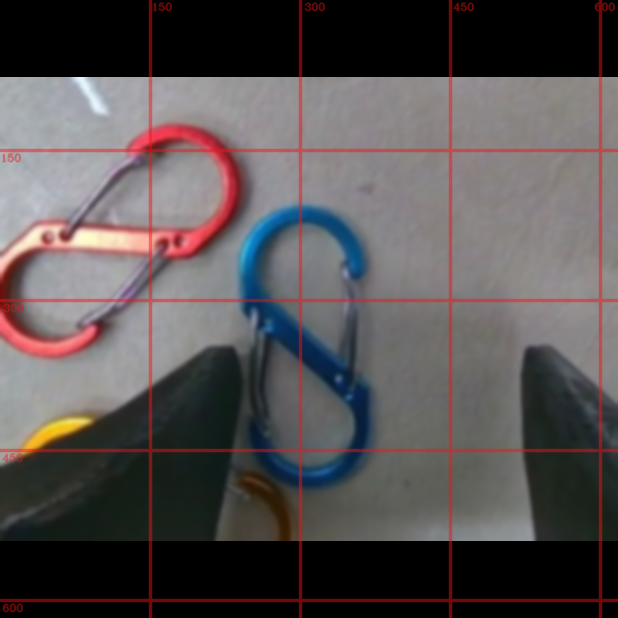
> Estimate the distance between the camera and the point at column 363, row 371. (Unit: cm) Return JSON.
{"estimate_cm": 15.8}
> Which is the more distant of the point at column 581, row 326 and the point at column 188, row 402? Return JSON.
{"estimate": "point at column 581, row 326"}
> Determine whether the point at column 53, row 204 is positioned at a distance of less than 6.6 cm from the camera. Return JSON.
{"estimate": false}
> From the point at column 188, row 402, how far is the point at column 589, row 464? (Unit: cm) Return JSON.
{"estimate_cm": 5.6}
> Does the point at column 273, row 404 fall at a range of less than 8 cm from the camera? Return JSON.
{"estimate": false}
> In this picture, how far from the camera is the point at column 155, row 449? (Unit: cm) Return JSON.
{"estimate_cm": 10.5}
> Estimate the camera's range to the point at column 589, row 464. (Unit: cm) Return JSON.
{"estimate_cm": 9.1}
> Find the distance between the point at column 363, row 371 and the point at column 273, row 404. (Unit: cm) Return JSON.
{"estimate_cm": 1.8}
